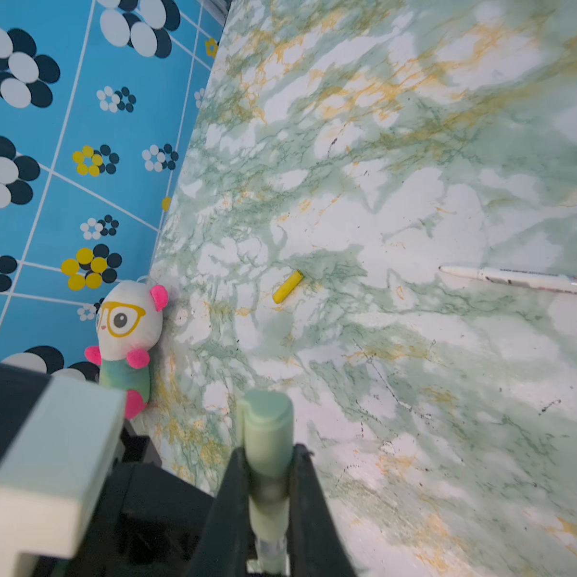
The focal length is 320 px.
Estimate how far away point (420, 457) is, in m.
0.243
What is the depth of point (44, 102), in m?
0.474
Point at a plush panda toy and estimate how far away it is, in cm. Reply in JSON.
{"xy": [128, 330], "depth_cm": 45.8}
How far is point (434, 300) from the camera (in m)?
0.257
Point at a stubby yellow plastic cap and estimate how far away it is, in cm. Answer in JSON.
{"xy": [288, 286], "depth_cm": 34.9}
